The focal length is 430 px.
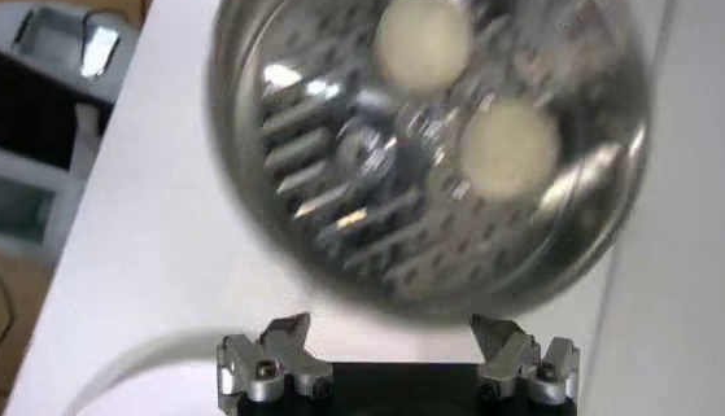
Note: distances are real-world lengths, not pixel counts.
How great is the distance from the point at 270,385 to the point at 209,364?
12.62 inches

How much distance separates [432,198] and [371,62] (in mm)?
119

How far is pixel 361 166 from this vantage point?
1.106 ft

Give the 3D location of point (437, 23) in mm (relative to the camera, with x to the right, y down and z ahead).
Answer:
(53, -129, 301)

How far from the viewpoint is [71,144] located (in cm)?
90.9

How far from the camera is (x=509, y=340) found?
0.18m

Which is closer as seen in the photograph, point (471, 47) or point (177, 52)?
point (471, 47)

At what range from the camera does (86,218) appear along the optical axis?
447mm

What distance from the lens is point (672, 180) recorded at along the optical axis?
515 mm

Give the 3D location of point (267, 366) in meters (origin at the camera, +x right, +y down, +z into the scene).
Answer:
(-0.034, 0.056, 0.149)

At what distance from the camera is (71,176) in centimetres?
91.2

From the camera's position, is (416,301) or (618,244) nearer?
(416,301)

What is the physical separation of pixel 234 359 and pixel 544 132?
251mm

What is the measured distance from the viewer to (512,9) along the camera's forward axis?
0.35 meters

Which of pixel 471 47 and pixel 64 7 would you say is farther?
pixel 64 7

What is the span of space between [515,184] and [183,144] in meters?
0.35

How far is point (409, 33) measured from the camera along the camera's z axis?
1.007ft

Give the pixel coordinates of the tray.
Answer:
[343, 176]
